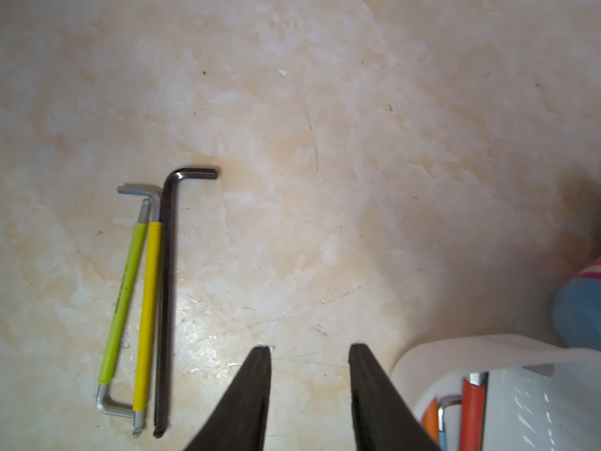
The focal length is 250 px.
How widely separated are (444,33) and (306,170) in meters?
0.179

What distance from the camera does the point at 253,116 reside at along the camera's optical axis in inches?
8.76

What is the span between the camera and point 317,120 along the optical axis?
0.224m

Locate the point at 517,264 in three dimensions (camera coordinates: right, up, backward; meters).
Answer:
(0.193, -0.033, -0.222)

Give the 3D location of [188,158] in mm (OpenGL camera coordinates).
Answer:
(-97, 54, -219)

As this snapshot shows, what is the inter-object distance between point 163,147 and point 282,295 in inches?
6.17

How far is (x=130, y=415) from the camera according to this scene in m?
0.205

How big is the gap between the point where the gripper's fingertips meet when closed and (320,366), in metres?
0.133

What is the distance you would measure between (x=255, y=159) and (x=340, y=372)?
18.4 centimetres

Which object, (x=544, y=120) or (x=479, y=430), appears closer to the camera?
(x=479, y=430)

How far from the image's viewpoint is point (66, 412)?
0.680 ft

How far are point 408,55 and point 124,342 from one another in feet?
1.114

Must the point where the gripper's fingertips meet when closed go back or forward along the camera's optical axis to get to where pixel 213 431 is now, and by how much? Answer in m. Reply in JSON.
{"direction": "back", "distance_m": 0.034}

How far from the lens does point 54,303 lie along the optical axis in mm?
211

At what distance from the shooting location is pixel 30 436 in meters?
0.206

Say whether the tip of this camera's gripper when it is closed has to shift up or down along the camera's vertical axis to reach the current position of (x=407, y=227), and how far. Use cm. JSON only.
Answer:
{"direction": "up", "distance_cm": 4.9}

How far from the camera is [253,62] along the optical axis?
225 mm

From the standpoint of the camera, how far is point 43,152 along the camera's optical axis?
0.216 metres

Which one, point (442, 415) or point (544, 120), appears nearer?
point (442, 415)

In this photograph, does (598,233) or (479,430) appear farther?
(598,233)

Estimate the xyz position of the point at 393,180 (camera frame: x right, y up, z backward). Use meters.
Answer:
(0.083, 0.037, -0.223)

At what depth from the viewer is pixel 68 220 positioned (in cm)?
21.4

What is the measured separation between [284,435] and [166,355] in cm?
11.4

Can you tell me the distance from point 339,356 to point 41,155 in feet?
0.976

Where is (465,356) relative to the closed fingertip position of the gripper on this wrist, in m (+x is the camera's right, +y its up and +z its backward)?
(0.106, -0.033, -0.076)
